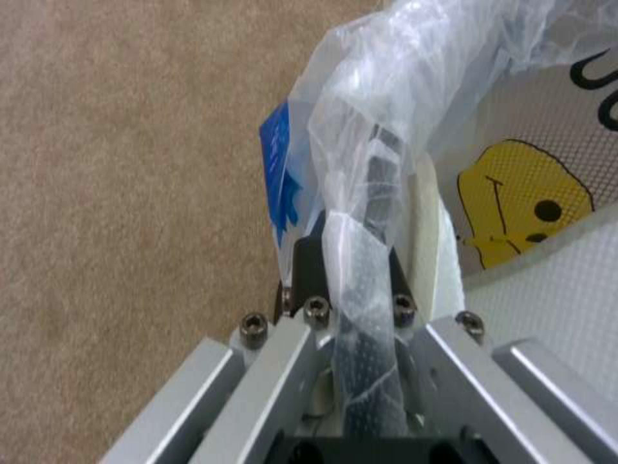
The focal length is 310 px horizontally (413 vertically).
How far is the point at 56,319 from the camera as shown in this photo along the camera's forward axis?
1.113ft

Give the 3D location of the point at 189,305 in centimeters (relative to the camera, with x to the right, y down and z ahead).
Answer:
(-13.9, 6.2, 36.7)

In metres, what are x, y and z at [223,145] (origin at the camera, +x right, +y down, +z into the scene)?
(-0.117, -0.093, 0.435)

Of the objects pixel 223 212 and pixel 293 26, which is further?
pixel 293 26

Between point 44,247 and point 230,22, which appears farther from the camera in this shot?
point 230,22

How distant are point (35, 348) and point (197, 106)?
0.945 ft

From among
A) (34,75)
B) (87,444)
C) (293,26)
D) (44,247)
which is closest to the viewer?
(87,444)

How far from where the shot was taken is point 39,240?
35.8cm

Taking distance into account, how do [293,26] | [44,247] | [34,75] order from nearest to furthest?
[44,247] < [34,75] < [293,26]

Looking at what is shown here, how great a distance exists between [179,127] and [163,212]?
0.099 m

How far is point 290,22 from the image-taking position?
523 millimetres

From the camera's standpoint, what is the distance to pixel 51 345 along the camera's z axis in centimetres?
33.1

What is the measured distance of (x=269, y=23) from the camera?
1.688 feet

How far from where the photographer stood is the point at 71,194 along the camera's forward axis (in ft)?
1.245

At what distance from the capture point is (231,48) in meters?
0.486

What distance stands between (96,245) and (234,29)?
316 mm

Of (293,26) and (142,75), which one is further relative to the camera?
(293,26)

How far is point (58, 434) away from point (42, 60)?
1.202 ft

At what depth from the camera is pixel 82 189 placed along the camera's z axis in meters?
0.384

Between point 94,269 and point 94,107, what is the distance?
0.173m

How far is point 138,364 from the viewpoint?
1.118 ft

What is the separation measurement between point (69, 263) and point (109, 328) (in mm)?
77

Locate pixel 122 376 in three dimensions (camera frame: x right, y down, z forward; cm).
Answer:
(-20.0, 11.4, 33.5)
